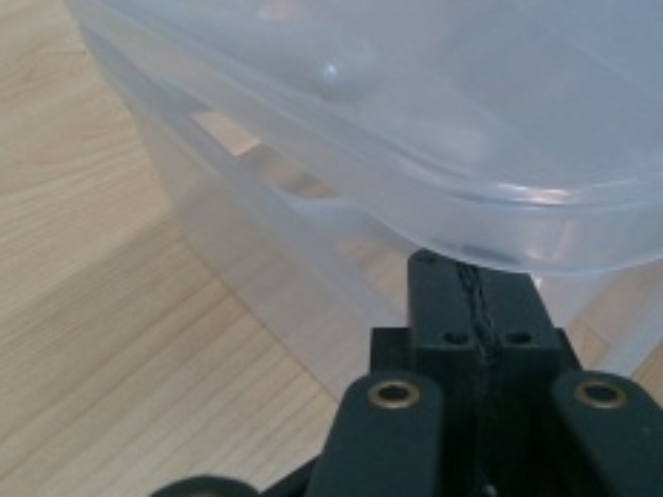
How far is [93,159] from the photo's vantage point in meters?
0.292

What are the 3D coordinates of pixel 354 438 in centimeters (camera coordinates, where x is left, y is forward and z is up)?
(-0.3, 6.6, -2.0)

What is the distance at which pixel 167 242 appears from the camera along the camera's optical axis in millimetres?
267

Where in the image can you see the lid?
[535,73]

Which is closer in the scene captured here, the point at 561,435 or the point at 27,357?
the point at 561,435

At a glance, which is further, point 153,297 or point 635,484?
point 153,297

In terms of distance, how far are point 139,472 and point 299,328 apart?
0.233ft

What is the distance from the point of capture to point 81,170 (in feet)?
0.947

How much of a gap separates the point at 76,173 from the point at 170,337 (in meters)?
0.096

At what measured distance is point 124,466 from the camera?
8.48 inches

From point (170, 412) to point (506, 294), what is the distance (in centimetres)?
16.6

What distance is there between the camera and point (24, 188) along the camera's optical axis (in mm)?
283

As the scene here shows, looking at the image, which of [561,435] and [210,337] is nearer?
[561,435]

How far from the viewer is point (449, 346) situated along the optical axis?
0.081m

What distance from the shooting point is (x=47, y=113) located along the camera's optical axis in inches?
12.16

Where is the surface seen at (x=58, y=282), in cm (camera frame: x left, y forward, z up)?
(10.6, 25.7, -1.4)

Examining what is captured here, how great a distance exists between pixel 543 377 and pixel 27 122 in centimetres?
29.2

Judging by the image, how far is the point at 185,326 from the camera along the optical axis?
245 mm
